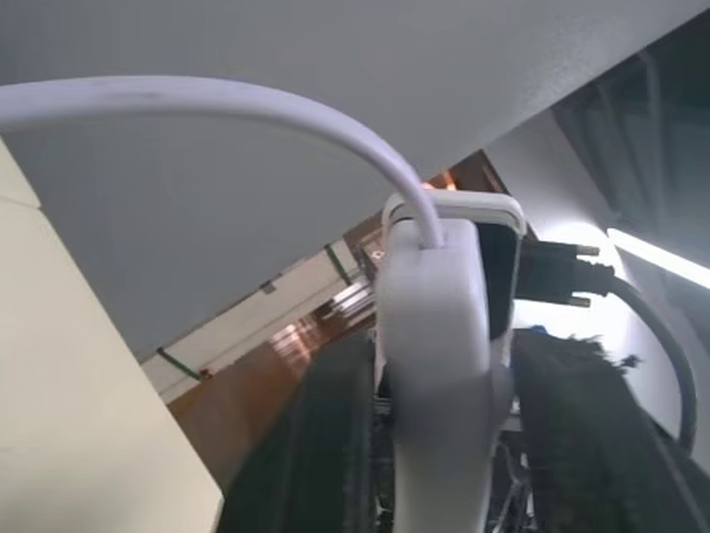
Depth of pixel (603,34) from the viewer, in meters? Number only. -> 0.896
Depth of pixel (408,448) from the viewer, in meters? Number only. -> 0.095
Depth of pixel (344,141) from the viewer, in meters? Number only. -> 0.085
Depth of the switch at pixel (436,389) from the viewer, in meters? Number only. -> 0.091
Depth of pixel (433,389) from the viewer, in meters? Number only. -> 0.091
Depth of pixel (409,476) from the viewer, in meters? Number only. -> 0.098
